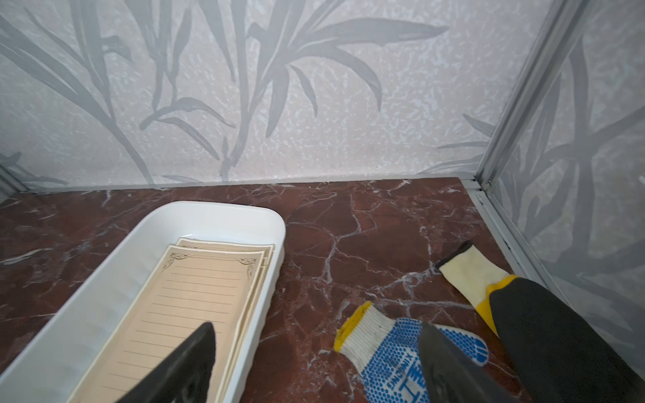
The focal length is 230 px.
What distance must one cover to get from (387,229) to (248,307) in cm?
25.9

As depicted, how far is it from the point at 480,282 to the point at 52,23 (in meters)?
0.775

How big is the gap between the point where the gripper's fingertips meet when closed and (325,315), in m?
0.241

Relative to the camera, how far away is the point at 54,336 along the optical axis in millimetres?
260

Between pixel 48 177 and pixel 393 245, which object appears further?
pixel 48 177

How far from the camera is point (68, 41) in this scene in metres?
0.397

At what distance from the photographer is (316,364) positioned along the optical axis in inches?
10.94

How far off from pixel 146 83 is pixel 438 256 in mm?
606

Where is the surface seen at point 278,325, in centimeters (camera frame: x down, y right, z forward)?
(15.7, -5.0, 31.3)

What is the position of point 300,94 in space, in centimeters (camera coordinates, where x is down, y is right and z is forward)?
(-19.5, -2.8, 43.7)

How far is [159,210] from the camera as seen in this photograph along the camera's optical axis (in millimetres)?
382

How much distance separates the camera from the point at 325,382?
0.266 meters

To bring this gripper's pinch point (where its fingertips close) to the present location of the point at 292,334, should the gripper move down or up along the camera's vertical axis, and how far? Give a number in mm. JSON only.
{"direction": "down", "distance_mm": 114}

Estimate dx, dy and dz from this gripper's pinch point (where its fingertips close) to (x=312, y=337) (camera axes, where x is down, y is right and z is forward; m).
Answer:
(0.115, -0.004, 0.203)

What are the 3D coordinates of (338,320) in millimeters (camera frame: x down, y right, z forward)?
(150, 32, 310)

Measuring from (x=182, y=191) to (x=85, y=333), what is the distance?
0.307 m

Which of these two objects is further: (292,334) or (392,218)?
(392,218)

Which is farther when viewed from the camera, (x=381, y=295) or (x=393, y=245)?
(x=393, y=245)

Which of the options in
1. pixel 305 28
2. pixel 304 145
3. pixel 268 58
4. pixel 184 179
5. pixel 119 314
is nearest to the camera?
pixel 119 314

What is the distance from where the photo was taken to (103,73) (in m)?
0.429

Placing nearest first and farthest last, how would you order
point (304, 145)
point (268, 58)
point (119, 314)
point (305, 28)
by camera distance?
point (119, 314) < point (305, 28) < point (268, 58) < point (304, 145)

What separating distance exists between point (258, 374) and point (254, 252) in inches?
6.50

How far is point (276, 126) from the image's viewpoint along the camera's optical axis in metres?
0.480

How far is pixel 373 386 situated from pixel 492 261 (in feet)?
0.827

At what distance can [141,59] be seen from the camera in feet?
1.351

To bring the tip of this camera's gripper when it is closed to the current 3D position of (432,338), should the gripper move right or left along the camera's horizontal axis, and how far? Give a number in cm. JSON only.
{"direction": "right", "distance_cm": 4.3}

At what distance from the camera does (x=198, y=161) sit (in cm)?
54.7
